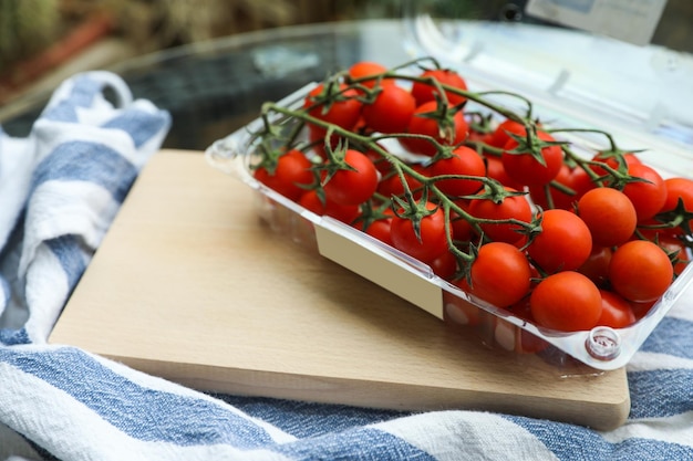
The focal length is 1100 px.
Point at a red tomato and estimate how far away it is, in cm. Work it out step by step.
Position in the image: (566, 302)
Endpoints: (529, 300), (600, 304)
Apparent span = sqrt((600 - 529)**2 + (304 - 300)**2) = 71 px
Real span ~ 2.6 cm
Distance = focal length * real span / apparent span = 1100 * 2.6 / 71 = 40.3 cm
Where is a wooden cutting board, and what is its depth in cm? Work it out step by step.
Position in the image: (289, 314)
Endpoints: (94, 257), (621, 420)
Apparent span = sqrt((621 - 94)**2 + (420 - 257)**2) = 552 px
Real span ~ 22.9 cm
Distance = focal length * real span / apparent span = 1100 * 22.9 / 552 = 45.6 cm
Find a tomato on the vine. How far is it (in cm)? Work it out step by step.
Position in the image: (433, 129)
Endpoints: (400, 138), (467, 124)
Apparent span = sqrt((467 - 400)**2 + (138 - 124)**2) = 68 px
Real span ~ 2.9 cm
Distance = focal length * real span / apparent span = 1100 * 2.9 / 68 = 46.9 cm
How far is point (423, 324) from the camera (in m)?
0.45
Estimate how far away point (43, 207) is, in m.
0.49
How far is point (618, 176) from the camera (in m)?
0.43
